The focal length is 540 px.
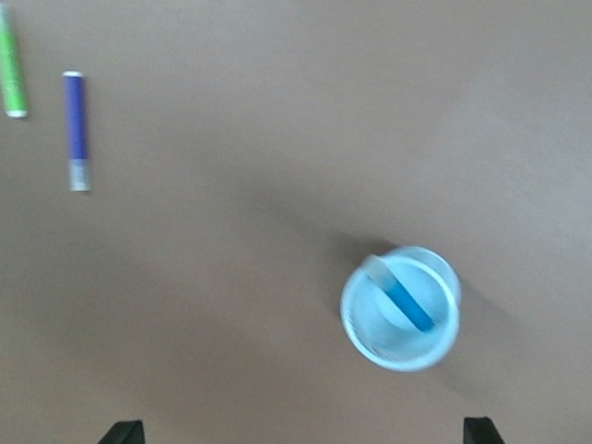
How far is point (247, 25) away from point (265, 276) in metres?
0.26

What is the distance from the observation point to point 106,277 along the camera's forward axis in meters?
0.63

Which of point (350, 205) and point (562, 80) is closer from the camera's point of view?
point (562, 80)

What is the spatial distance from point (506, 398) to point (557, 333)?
0.08 metres

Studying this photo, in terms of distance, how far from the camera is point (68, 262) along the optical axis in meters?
0.64

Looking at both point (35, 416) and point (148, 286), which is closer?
point (148, 286)

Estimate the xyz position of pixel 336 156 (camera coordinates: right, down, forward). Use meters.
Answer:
(0.040, -0.064, 0.528)

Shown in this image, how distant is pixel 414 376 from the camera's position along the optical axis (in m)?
0.51

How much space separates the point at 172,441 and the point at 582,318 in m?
0.45

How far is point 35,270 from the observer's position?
0.66 meters

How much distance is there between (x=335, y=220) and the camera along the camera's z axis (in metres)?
0.53

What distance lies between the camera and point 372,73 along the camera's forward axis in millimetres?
512

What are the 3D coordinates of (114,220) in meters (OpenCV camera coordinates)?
(-0.201, -0.001, 0.619)

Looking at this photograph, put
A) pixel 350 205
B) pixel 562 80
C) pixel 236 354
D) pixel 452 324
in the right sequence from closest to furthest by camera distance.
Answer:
pixel 452 324, pixel 562 80, pixel 350 205, pixel 236 354

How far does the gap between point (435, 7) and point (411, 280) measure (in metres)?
0.25

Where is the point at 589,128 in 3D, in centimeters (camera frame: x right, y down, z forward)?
(25.5, -8.1, 44.8)

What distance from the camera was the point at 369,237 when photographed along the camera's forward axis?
0.52 metres

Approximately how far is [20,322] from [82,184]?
0.635ft

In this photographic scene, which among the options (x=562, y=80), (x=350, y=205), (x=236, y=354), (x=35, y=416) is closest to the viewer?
(x=562, y=80)

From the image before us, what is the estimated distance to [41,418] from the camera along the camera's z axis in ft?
2.19

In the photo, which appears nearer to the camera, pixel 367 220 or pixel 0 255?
pixel 367 220

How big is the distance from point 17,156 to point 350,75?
1.351 feet

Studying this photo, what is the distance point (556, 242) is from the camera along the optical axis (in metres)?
0.46
